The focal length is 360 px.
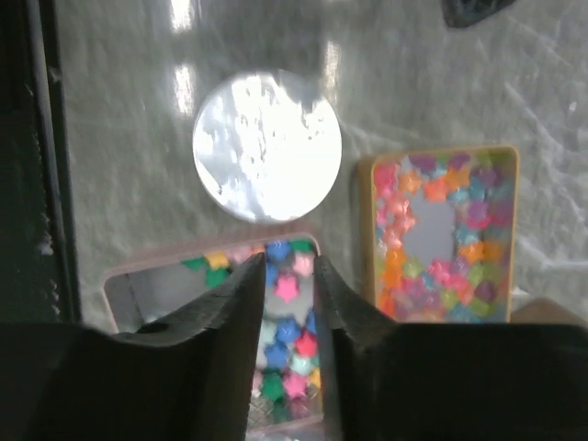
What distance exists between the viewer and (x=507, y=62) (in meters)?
0.30

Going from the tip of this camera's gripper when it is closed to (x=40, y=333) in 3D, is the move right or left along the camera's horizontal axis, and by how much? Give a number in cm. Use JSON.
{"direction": "left", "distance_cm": 1.9}

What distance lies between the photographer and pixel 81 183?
303 millimetres

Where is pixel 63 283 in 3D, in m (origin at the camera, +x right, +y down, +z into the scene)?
(-0.214, 0.058, 0.323)

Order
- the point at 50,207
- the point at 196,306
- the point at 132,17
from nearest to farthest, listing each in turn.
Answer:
the point at 196,306, the point at 132,17, the point at 50,207

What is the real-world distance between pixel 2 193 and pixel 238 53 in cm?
22.8

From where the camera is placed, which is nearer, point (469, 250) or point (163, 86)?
point (163, 86)

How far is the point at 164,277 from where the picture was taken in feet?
1.06

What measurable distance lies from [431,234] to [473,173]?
64 millimetres

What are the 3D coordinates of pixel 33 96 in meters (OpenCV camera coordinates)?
(-0.213, -0.097, 0.284)

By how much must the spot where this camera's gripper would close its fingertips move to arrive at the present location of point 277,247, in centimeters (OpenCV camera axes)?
(-1.5, 0.6, 15.9)

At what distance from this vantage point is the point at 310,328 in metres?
0.33

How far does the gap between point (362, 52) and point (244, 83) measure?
140 mm

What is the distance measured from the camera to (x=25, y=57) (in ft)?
0.90

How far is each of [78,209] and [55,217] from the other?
22 millimetres

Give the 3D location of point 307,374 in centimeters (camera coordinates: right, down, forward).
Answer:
(0.6, 14.7, 34.1)

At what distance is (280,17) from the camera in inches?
11.09

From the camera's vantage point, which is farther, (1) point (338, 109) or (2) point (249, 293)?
(1) point (338, 109)

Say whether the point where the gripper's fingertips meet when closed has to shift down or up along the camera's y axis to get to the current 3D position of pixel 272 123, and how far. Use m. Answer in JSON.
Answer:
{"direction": "up", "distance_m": 0.071}

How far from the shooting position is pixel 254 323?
11.6 cm

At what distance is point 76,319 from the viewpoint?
332 millimetres

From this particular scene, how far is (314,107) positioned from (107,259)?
237 mm

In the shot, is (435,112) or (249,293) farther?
(435,112)

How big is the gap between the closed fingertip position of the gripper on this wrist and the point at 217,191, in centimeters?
7.6

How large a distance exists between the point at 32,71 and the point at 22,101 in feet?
0.08

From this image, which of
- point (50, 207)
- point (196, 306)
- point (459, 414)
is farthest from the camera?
point (50, 207)

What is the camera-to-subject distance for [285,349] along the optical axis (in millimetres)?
333
